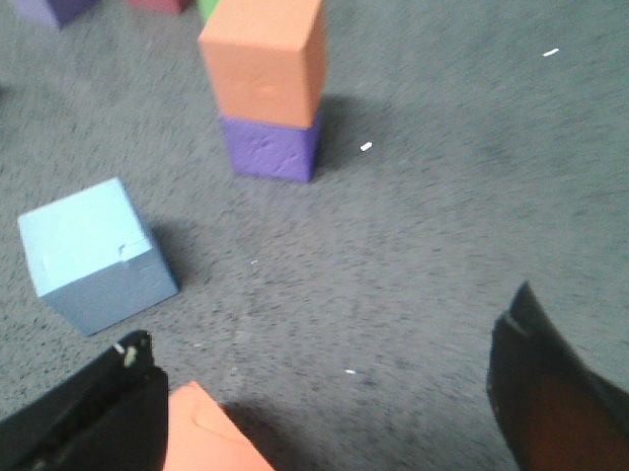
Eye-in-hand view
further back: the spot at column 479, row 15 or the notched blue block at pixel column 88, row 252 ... the spot at column 479, row 15
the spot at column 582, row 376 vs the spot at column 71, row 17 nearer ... the spot at column 582, row 376
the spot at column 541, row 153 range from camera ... 38 cm
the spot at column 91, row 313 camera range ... 30 cm
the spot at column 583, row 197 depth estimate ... 36 cm
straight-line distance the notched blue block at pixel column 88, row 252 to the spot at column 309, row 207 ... 15 cm
